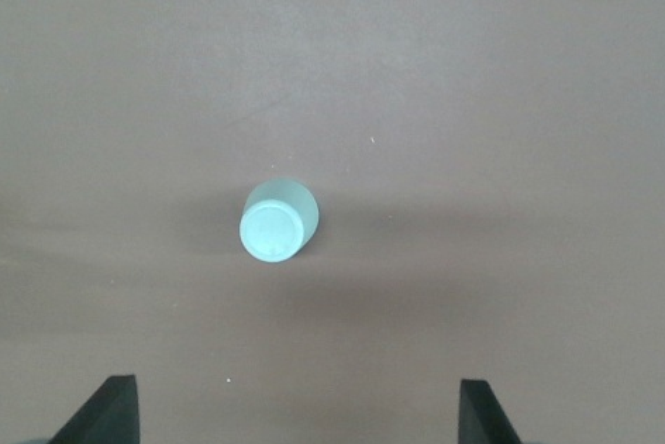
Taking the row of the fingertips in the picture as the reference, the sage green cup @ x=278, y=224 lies above it.
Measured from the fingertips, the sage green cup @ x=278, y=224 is 12.6 in away.
